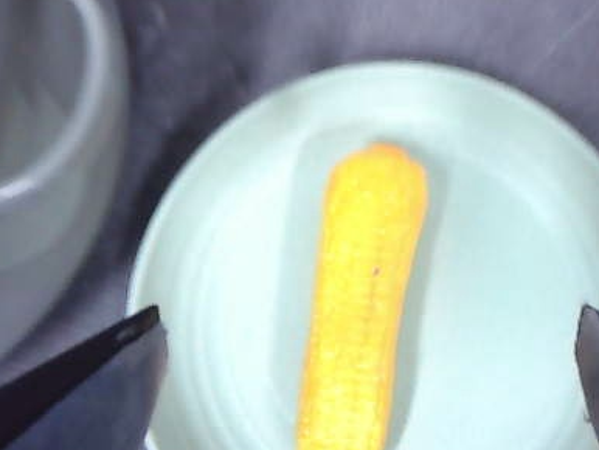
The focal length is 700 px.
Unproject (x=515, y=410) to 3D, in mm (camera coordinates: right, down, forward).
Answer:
(85, 73, 273)

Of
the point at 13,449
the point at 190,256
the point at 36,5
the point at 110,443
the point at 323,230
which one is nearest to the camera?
the point at 13,449

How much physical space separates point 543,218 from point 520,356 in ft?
0.185

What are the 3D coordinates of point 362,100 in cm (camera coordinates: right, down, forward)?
(2.6, -5.1, 28.3)

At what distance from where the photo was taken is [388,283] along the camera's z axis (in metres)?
0.252

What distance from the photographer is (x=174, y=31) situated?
1.038 feet

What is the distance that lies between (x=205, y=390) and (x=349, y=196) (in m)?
0.098

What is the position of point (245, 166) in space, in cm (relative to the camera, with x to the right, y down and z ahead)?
(-2.2, -2.4, 28.8)

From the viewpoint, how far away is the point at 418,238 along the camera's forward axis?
286 millimetres

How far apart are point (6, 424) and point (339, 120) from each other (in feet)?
0.728

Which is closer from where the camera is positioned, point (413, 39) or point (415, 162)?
point (415, 162)

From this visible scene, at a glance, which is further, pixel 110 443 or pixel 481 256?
pixel 481 256

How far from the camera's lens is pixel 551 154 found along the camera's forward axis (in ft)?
0.881

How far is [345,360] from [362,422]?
0.073 feet

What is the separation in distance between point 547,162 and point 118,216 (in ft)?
0.592

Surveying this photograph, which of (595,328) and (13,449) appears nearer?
(13,449)

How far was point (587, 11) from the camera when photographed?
0.963 ft

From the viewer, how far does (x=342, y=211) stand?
0.257 m

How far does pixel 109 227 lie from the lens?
308 millimetres

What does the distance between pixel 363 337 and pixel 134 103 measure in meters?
0.148

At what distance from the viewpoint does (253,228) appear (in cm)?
29.4

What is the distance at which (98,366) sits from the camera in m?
0.096

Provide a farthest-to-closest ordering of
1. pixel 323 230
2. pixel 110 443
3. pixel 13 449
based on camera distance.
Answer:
pixel 323 230 → pixel 110 443 → pixel 13 449
